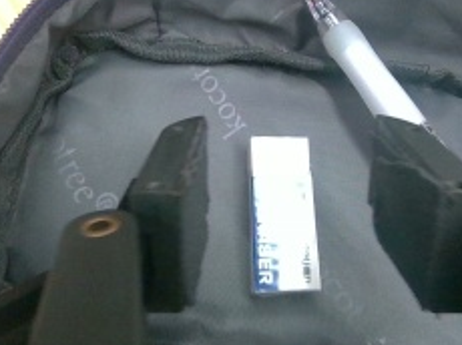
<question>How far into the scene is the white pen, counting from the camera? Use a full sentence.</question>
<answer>From the lens, the white pen is about 12.9 cm away.</answer>
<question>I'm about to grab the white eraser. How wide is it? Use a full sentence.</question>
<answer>The real-world width of the white eraser is close to 1.7 cm.</answer>
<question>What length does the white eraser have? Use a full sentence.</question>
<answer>The estimate for the length of the white eraser is 4.2 cm.</answer>
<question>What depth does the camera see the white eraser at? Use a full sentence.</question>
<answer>The camera sees the white eraser at a depth of 11.8 cm.</answer>
